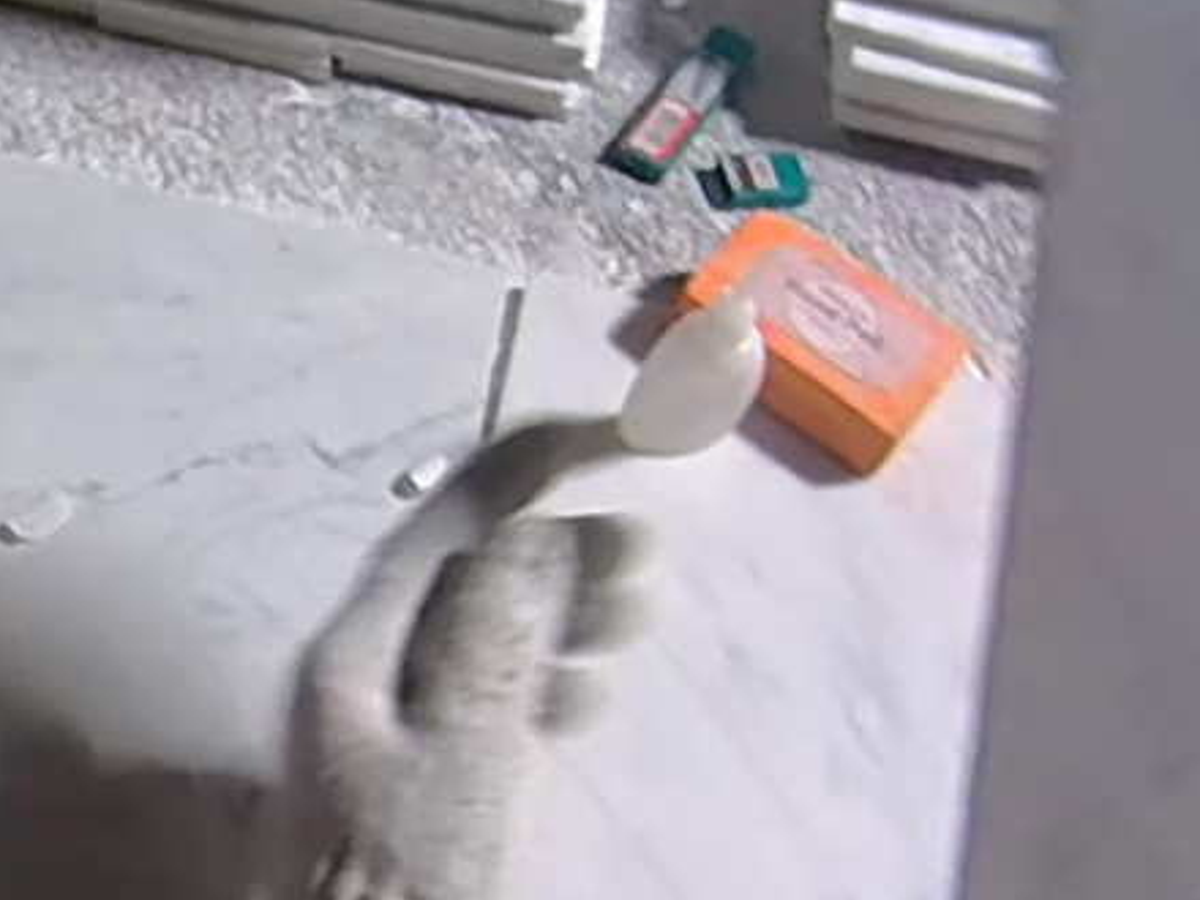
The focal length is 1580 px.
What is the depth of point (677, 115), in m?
0.683
